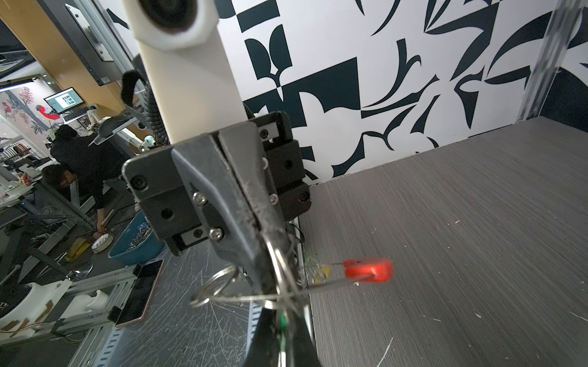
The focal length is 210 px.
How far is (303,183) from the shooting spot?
147 millimetres

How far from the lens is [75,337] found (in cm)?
53.7

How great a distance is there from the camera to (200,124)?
12.2 cm

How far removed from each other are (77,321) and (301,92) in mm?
838

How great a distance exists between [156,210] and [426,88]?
2.392 ft

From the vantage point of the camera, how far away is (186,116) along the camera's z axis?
4.59 inches

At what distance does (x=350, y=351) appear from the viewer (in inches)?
13.19

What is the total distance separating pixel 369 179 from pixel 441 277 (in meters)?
0.30

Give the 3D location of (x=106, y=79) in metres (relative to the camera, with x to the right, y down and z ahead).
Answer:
(-0.433, -0.248, 0.510)

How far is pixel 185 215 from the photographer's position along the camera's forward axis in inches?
4.93

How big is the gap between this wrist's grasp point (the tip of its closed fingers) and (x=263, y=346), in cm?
3.1

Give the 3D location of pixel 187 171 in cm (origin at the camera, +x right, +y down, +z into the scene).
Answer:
(-4.2, -0.6, 9.2)

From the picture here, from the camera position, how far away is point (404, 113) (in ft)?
2.05

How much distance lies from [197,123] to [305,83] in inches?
20.30

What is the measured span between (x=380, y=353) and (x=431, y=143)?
0.62m

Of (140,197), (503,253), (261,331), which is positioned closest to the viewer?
(261,331)

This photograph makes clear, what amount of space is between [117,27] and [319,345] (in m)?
0.77

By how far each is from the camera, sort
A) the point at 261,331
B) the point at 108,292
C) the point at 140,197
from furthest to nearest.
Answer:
the point at 108,292 > the point at 140,197 > the point at 261,331

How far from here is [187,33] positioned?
0.09m

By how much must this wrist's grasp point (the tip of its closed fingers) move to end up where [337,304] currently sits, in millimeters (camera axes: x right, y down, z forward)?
(111, 162, 299)

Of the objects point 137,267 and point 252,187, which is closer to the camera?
point 252,187

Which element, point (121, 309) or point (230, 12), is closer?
point (230, 12)

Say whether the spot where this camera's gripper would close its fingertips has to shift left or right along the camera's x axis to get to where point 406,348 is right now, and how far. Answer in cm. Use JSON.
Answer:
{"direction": "right", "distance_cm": 19.5}

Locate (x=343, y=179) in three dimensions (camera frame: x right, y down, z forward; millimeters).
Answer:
(197, -18, 646)

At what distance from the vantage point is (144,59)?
0.10 metres

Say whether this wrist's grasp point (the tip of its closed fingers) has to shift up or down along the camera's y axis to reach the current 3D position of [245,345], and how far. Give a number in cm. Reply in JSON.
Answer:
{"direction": "down", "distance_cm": 23.2}

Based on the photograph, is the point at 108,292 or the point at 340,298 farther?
the point at 108,292
